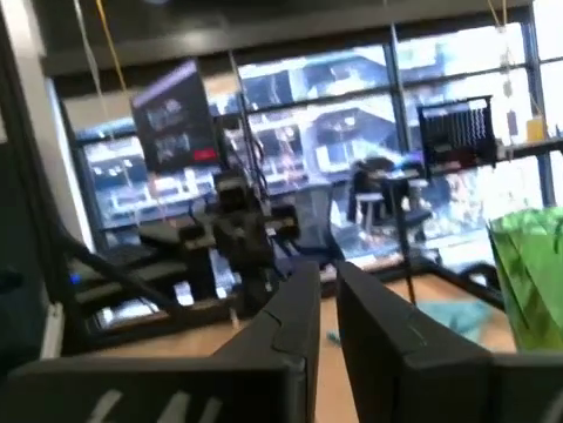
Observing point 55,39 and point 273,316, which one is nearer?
point 273,316

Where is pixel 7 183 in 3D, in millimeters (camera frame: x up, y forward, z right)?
(225, 3150, -2230)

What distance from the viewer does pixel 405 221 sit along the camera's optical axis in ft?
10.895

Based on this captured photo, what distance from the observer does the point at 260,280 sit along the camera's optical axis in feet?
2.545

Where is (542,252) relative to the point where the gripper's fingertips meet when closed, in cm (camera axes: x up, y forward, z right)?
(-1.1, 16.2, 17.7)

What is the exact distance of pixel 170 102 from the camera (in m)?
1.367

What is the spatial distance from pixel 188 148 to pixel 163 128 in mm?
156

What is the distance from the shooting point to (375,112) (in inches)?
152.59

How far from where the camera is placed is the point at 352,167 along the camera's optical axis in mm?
3895

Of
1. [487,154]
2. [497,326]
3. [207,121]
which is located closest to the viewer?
[497,326]

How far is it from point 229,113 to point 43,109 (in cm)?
165.0

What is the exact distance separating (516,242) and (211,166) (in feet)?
3.638

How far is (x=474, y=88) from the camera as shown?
153.71 inches

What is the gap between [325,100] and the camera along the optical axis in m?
3.814

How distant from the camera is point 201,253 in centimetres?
61.8

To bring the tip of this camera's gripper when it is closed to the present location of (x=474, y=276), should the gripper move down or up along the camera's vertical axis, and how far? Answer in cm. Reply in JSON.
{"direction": "down", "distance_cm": 10.2}

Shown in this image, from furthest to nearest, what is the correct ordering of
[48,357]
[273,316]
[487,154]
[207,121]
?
[487,154]
[207,121]
[48,357]
[273,316]

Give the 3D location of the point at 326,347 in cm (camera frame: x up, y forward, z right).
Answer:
(-20.9, 58.6, 7.0)

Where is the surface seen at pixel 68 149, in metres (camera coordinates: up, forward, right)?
(0.566, 3.543, -1.953)

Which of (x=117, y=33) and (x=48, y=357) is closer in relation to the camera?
(x=48, y=357)

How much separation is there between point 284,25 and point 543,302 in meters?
3.879

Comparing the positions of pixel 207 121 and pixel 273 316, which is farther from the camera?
pixel 207 121

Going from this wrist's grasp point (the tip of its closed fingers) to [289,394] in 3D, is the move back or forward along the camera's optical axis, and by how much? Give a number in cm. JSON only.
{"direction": "back", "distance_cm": 7.4}

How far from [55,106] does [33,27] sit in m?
0.696

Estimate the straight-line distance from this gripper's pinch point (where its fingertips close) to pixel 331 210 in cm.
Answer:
370.3

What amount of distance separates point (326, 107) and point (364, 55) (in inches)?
25.44

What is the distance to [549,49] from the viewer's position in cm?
365.9
